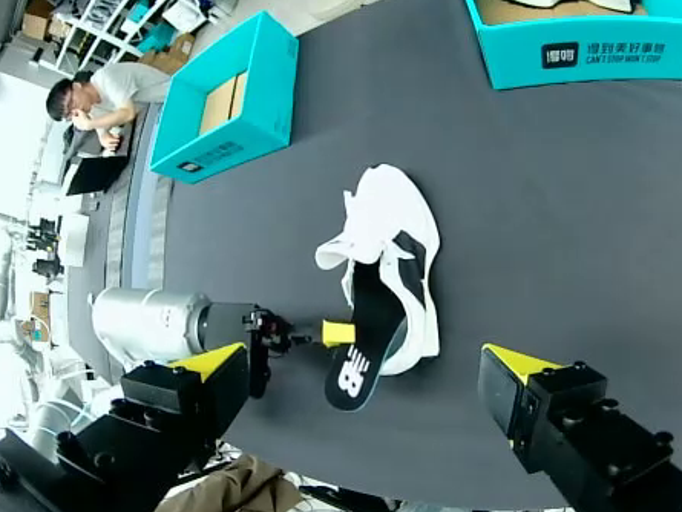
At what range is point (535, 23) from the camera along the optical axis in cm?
25.6

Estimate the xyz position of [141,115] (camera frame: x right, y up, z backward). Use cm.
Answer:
(-95.8, 63.4, -120.5)

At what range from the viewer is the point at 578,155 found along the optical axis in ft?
1.11

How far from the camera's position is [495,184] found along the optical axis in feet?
1.32

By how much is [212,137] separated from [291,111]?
0.18 m

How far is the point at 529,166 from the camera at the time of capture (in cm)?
37.9

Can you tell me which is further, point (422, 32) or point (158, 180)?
point (158, 180)

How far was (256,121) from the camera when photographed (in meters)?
0.54

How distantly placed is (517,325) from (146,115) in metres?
1.56

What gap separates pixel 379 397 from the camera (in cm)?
46.5

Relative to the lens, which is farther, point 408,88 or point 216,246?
point 216,246

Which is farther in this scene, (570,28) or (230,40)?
(230,40)

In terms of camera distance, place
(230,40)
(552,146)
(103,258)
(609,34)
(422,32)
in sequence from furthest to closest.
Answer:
1. (103,258)
2. (230,40)
3. (422,32)
4. (552,146)
5. (609,34)

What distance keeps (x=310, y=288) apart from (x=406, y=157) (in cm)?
27.2

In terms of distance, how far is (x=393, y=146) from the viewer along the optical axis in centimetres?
49.5

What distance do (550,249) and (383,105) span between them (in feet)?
1.18

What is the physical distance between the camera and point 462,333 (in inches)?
16.21

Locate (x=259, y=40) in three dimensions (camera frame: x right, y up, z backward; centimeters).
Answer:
(-17.5, 43.2, -53.4)

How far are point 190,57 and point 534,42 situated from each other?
361.2 cm

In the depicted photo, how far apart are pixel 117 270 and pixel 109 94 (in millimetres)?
915

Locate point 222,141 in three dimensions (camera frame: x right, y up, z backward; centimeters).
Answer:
(-23.9, 22.3, -58.5)

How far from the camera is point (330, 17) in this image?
1.16 metres

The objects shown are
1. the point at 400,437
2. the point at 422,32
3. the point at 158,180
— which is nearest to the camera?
the point at 400,437
